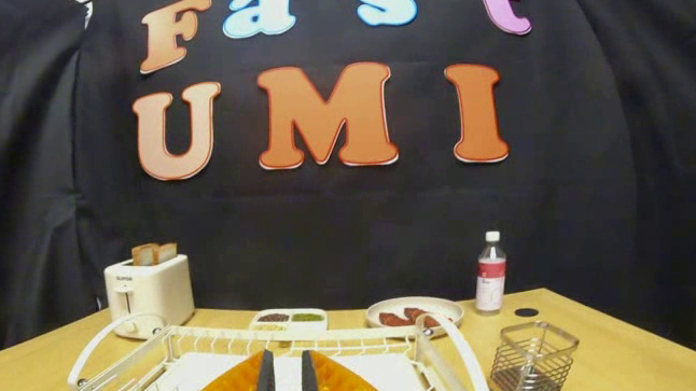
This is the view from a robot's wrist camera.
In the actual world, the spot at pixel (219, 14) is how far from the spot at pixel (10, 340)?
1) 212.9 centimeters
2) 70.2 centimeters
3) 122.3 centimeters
3
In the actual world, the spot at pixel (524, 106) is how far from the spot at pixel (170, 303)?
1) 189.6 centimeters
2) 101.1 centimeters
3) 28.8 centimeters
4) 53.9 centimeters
2
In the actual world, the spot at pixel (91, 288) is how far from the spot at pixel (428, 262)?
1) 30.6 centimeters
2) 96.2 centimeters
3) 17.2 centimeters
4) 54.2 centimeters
2
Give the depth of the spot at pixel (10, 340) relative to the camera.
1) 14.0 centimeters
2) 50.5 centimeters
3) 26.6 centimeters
2
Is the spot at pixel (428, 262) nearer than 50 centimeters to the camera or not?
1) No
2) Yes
1
